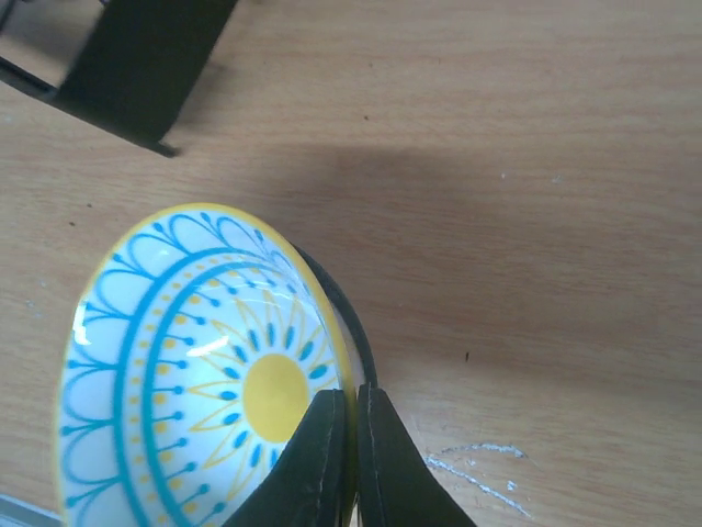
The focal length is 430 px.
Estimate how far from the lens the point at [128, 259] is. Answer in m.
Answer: Somewhere near 0.141 metres.
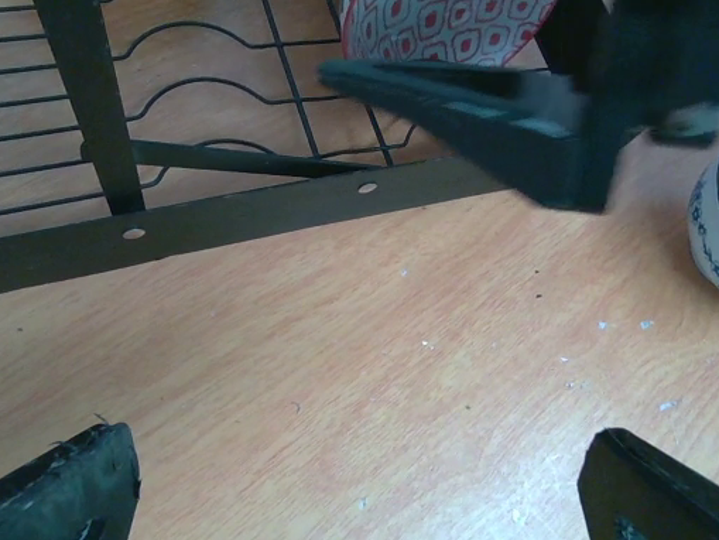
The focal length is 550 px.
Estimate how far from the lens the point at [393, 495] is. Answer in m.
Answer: Somewhere near 0.255 metres.
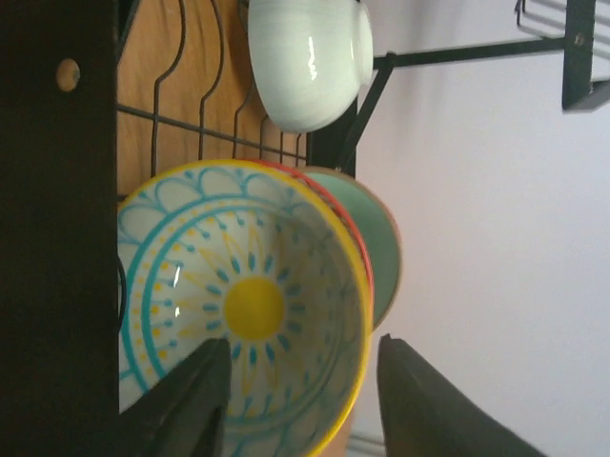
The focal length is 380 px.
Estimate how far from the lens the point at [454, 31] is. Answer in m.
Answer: Somewhere near 0.445 metres.
